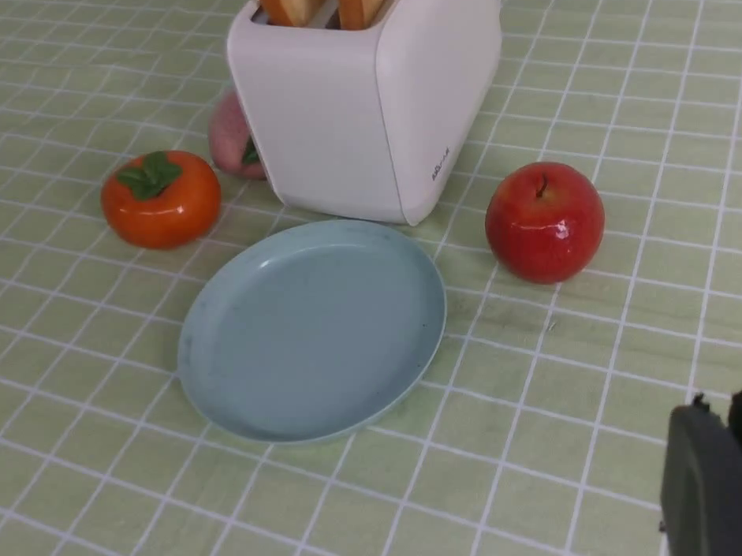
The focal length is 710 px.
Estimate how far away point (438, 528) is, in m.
0.407
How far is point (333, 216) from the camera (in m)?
0.581
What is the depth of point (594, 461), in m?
0.415
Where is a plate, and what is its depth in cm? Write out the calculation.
Location: (312, 332)
Edge pixels: (181, 381), (443, 284)
Size in pixels = √((443 − 181)² + (381 − 284)²) = 279 px
Real size ≈ 18.9 cm
Distance from the camera = focal length × real size ÷ size in pixels = 710 × 18.9 ÷ 279 = 48.1 cm
